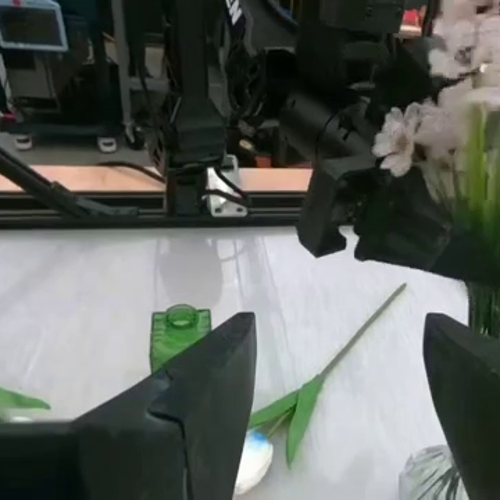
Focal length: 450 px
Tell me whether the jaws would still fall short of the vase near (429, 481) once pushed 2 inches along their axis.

yes

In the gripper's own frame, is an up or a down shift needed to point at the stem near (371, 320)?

down

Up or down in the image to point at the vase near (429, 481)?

down

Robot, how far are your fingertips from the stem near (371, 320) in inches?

16.4 inches

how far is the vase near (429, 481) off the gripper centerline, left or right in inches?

3.1 inches to the right

